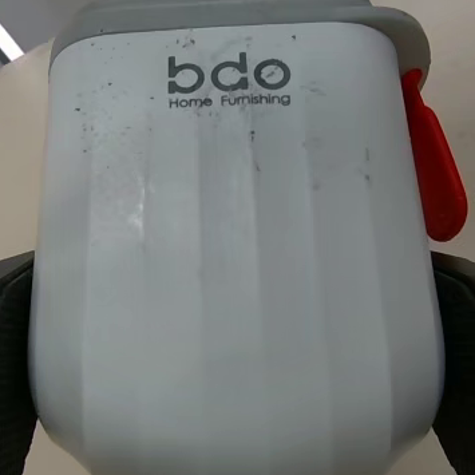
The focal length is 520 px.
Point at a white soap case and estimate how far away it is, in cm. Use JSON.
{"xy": [230, 291], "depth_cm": 6.9}
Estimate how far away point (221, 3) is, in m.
0.088
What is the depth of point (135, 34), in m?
0.087
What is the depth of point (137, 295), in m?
0.071
